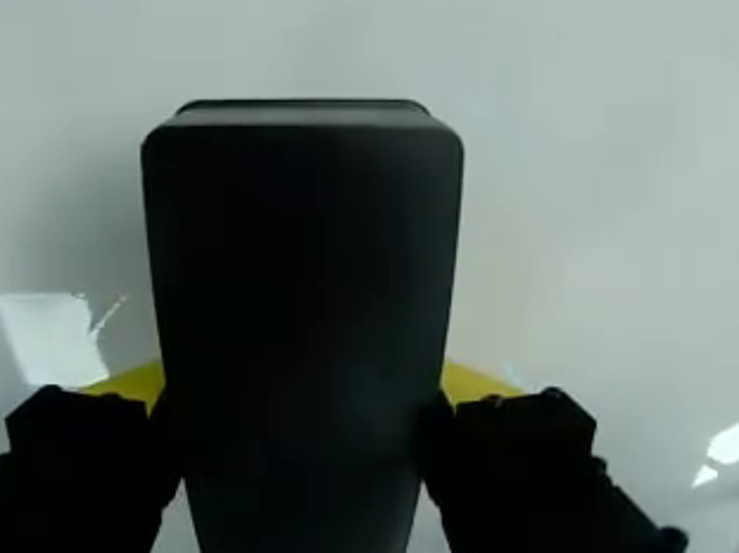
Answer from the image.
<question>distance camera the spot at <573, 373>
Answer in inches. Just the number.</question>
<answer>8.4</answer>
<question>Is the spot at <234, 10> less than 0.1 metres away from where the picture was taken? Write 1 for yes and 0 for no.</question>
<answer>0</answer>
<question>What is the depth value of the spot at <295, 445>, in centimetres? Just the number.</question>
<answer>9.4</answer>
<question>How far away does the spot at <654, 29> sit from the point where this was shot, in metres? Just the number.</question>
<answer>0.160</answer>
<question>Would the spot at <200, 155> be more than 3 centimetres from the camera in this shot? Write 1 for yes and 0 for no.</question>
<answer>1</answer>
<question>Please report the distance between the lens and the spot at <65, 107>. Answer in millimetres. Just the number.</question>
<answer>148</answer>
